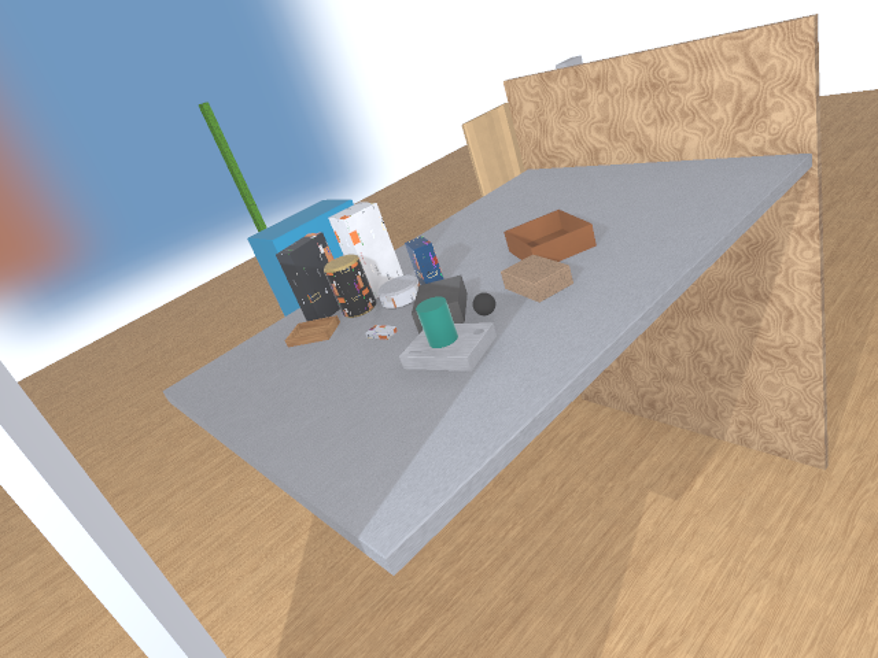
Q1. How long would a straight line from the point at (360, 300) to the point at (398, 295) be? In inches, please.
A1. 3.3

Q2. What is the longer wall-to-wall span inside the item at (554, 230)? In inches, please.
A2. 5.3

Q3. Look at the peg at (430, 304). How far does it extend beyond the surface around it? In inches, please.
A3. 2.6

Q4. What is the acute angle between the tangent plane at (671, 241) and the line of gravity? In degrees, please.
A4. 90

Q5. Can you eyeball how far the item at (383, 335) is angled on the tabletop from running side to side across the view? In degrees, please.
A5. 35

